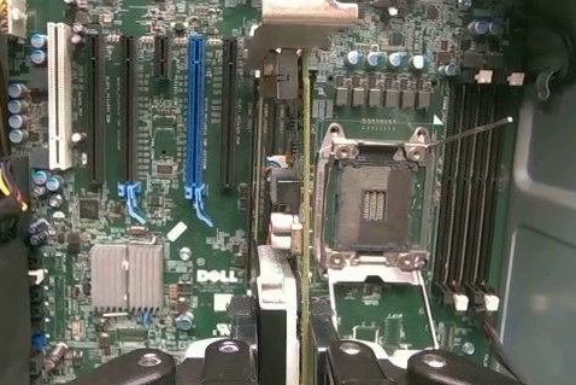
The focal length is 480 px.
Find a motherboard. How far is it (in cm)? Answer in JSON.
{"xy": [163, 149], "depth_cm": 29.8}
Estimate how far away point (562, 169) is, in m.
0.27
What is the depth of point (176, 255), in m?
0.31
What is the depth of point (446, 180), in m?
0.31
